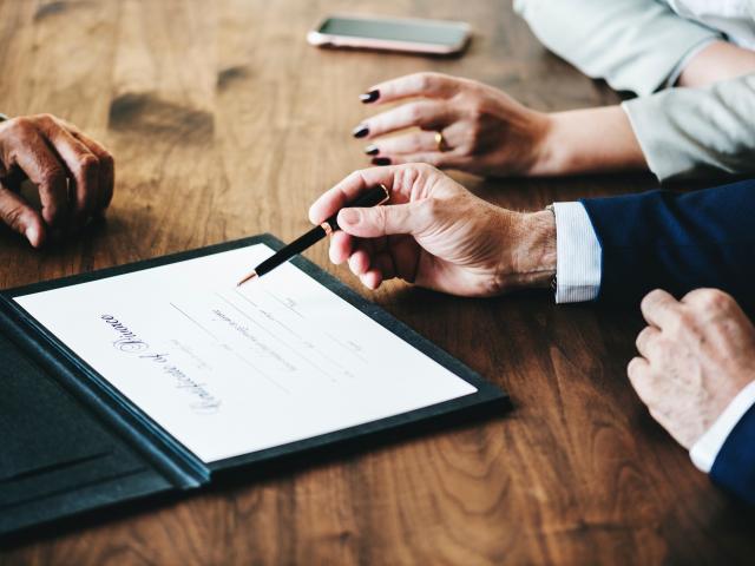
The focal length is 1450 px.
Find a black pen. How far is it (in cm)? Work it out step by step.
Position in the image: (316, 234)
Endpoints: (236, 285), (387, 189)
Size in pixels = √((387 - 236)² + (285 - 189)²) = 179 px
True size ≈ 12.5 cm
Distance from the camera = focal length × true size / size in pixels = 1450 × 12.5 / 179 = 101.3 cm
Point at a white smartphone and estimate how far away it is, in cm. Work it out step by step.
Position in the image: (391, 34)
Endpoints: (310, 31), (468, 38)
Size in pixels = √((468 - 310)² + (38 - 31)²) = 158 px
True size ≈ 15.9 cm
Distance from the camera = focal length × true size / size in pixels = 1450 × 15.9 / 158 = 145.9 cm
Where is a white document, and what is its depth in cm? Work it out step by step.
Position in the image: (242, 354)
Endpoints: (19, 301), (476, 389)
Size in pixels = √((476 - 19)² + (389 - 301)²) = 465 px
True size ≈ 29.3 cm
Distance from the camera = focal length × true size / size in pixels = 1450 × 29.3 / 465 = 91.4 cm
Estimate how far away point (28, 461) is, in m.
0.822
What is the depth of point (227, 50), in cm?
142.8
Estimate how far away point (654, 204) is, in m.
1.026
